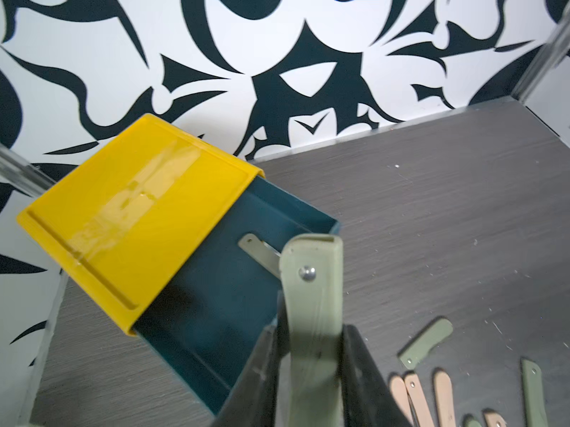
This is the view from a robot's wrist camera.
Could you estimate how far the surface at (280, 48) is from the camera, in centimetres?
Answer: Roughly 44.2 cm.
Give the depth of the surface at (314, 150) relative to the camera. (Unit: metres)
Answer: Roughly 0.586 m.
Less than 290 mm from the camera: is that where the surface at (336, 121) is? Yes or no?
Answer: No.
